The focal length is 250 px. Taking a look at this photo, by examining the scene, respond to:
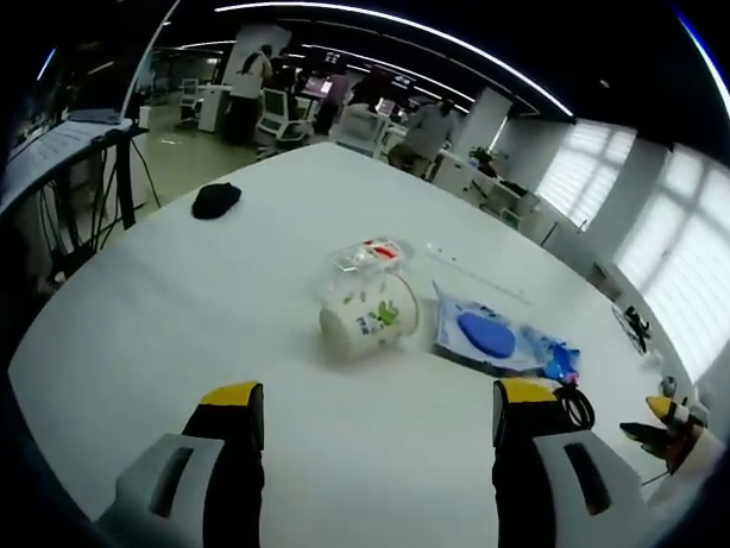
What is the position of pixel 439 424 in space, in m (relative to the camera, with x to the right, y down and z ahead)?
(0.072, 0.152, 0.211)

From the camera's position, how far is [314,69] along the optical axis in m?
2.51

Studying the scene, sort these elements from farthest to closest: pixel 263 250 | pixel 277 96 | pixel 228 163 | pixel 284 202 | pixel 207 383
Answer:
pixel 228 163, pixel 277 96, pixel 284 202, pixel 263 250, pixel 207 383

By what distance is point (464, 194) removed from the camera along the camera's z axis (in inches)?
119.98

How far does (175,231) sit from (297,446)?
1.048 feet

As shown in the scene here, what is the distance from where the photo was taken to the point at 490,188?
3.04m

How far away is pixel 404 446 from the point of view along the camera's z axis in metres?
0.19

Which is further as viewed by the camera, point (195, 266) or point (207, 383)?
point (195, 266)

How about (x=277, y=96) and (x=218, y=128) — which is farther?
(x=218, y=128)

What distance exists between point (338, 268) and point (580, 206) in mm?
3900

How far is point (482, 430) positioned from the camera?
21.5 centimetres

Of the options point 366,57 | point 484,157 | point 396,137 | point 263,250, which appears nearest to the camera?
point 263,250

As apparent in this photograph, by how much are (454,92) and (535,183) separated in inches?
115.00

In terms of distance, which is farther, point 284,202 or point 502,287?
point 502,287

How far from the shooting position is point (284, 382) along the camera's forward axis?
7.92 inches

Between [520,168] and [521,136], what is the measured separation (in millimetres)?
1147

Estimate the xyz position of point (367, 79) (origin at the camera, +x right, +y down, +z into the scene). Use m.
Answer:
(0.000, -2.435, 2.451)

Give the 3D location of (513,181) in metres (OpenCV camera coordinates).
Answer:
(3.239, -2.060, 4.579)

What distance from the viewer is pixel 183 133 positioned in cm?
269.7

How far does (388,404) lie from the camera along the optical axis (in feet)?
0.71

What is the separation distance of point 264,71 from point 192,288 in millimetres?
3152

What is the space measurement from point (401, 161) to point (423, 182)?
6.607 ft

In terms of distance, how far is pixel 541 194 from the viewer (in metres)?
3.52
